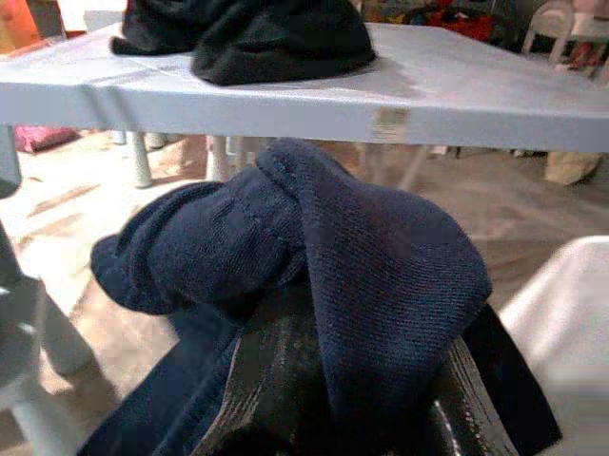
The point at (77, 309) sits 106.6 cm from the camera.
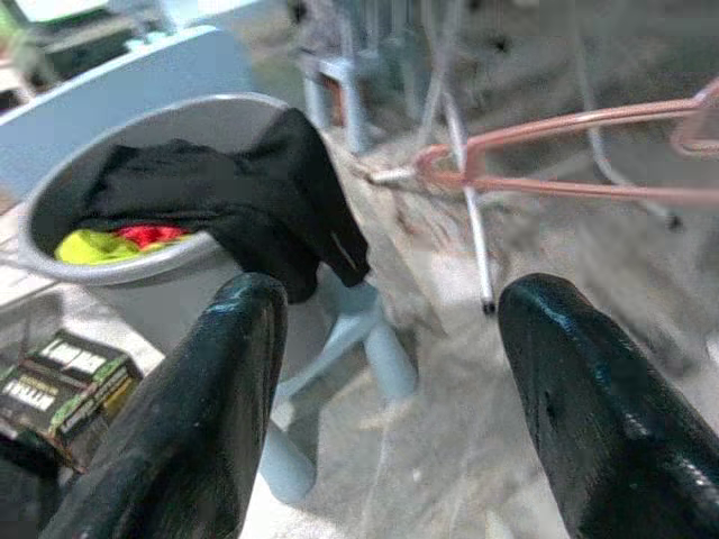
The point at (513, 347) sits 9.7 cm from the camera.
